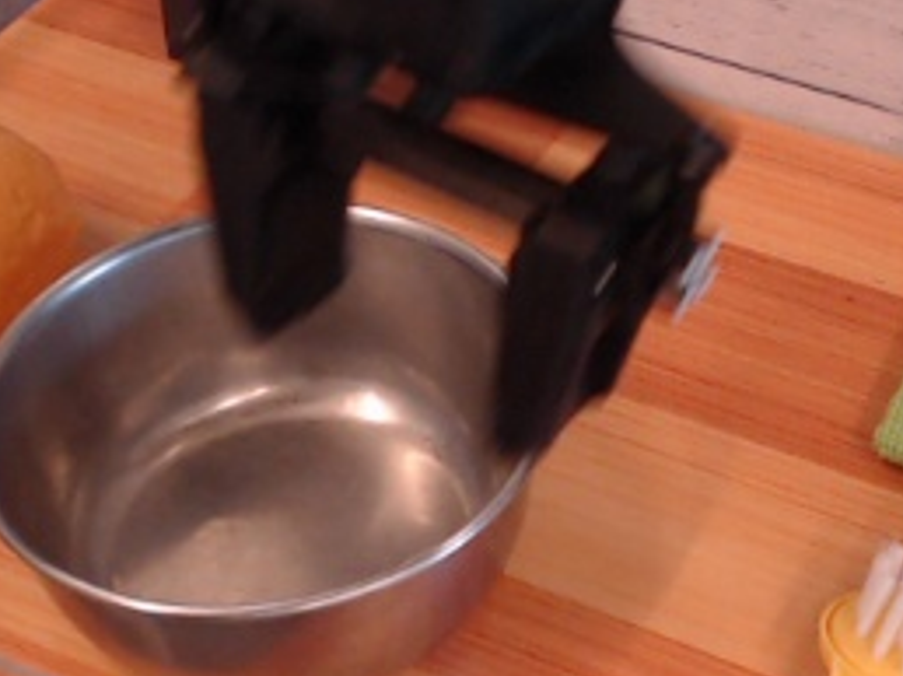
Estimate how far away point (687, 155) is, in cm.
31.8
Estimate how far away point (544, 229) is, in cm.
32.8
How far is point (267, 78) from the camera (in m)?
0.351
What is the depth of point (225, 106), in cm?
35.0
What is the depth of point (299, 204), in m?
0.371
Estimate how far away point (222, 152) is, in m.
0.356
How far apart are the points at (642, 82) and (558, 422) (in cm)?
5.9
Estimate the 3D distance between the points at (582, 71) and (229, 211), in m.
0.072
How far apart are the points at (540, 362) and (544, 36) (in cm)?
5.2
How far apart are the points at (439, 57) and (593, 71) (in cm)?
2.4
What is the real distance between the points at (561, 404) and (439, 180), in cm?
4.2
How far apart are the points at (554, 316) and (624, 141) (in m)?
0.030
